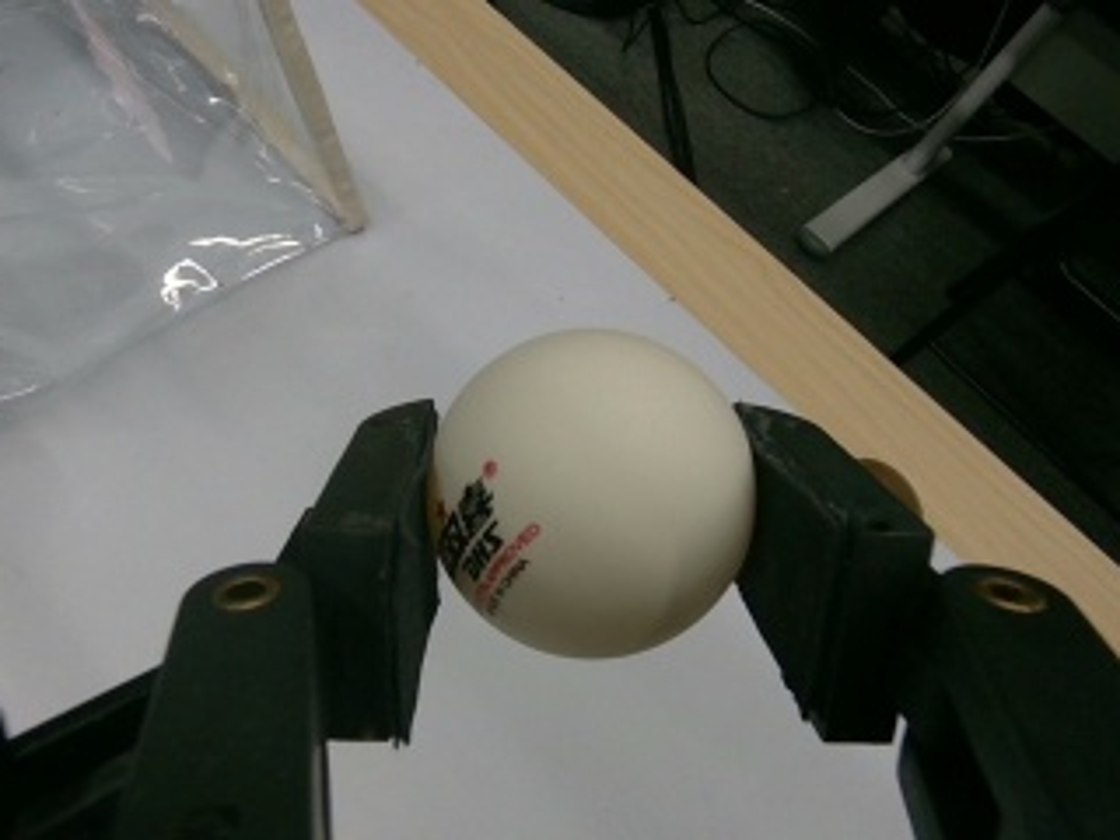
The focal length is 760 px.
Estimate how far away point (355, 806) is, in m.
0.252
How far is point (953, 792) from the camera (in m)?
0.063
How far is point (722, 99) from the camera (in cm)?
149.5
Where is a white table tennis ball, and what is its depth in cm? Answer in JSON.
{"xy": [589, 491], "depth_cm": 7.9}
